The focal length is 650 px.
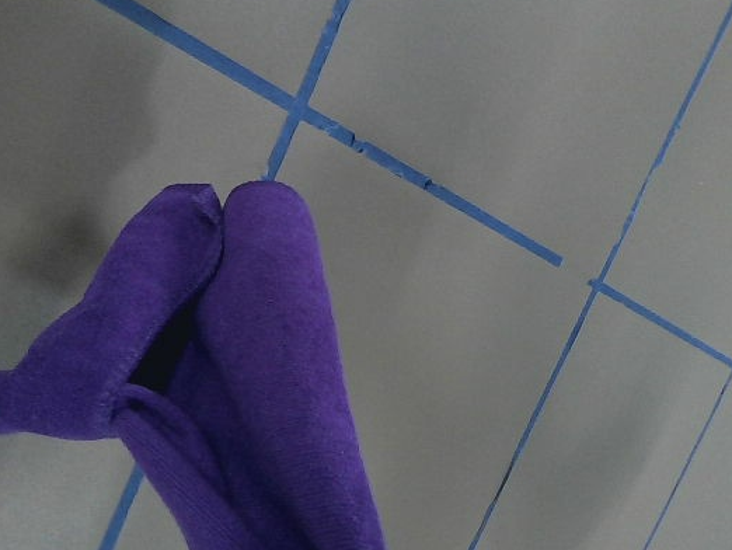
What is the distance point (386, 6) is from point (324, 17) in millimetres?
49

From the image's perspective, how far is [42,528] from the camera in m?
0.399

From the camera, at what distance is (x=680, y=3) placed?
622mm

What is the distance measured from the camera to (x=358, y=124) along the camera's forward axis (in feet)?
1.484

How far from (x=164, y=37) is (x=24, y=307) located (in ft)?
0.560

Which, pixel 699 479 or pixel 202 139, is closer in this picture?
pixel 202 139

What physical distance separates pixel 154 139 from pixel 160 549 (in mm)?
288

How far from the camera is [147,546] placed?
1.474ft

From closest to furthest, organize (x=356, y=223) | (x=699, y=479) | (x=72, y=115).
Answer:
1. (x=72, y=115)
2. (x=356, y=223)
3. (x=699, y=479)

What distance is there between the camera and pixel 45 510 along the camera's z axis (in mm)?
397

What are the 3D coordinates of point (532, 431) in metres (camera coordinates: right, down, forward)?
(0.174, 0.164, 0.692)

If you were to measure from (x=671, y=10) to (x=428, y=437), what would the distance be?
45.0cm

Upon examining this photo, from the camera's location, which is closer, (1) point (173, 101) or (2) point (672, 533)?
(1) point (173, 101)

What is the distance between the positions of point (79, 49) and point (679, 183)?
0.612 metres

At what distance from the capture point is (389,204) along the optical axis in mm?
490

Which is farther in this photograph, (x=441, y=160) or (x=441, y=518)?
(x=441, y=518)

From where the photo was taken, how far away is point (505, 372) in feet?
2.082

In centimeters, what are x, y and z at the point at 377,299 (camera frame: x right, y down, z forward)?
(0.9, 1.9, 51.1)

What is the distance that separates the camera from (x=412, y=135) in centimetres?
48.3

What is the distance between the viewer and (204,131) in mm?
389

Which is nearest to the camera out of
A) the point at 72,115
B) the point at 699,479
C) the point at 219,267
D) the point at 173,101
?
the point at 219,267

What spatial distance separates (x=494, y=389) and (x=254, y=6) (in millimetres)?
411

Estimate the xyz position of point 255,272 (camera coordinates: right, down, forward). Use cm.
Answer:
(-3.9, -0.1, 22.8)
